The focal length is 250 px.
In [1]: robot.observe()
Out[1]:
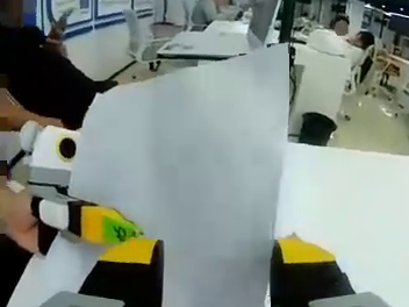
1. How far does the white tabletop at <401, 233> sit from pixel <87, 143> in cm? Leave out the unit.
44.5
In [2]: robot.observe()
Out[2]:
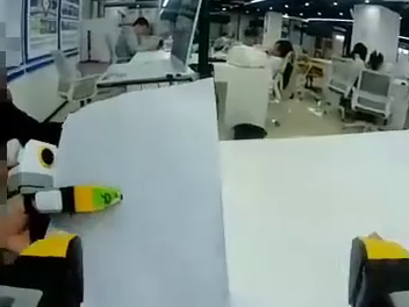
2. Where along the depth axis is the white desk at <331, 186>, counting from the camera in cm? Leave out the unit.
42.8
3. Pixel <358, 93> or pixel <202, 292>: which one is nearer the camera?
pixel <202, 292>
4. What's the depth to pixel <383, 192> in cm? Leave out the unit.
39.7
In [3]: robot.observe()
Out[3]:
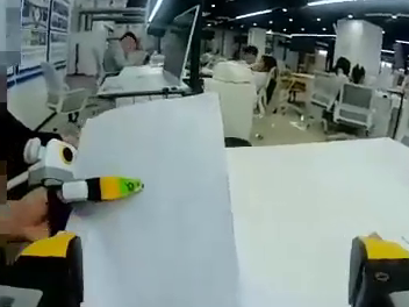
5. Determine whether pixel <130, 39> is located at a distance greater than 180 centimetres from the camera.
Yep.
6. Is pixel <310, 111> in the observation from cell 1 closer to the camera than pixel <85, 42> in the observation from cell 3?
Yep.
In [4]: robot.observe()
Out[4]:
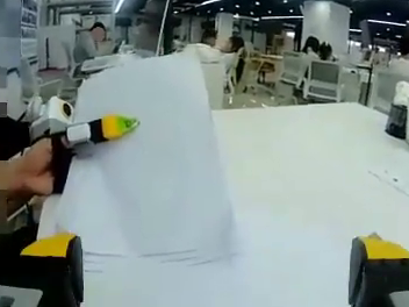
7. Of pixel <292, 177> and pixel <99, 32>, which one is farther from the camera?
pixel <99, 32>
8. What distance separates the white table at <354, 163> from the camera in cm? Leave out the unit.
44.7
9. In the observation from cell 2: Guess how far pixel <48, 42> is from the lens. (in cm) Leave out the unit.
233.5
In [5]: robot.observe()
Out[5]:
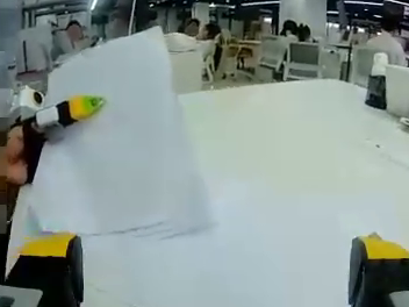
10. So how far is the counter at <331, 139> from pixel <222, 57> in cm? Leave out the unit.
264.5
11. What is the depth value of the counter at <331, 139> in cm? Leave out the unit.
42.7
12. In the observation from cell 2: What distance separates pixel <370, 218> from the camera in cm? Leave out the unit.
33.5
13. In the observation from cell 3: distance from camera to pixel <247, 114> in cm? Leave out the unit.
209.7
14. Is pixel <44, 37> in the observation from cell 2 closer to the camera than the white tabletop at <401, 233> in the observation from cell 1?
Nope.
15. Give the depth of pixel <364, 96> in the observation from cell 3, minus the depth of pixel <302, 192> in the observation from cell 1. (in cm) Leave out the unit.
198.3
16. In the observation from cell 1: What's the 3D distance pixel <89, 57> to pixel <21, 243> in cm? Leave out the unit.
244.7
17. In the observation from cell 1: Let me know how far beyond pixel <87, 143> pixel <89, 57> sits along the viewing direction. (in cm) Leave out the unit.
196.3
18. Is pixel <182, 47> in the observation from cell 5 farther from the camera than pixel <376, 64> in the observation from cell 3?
Nope.
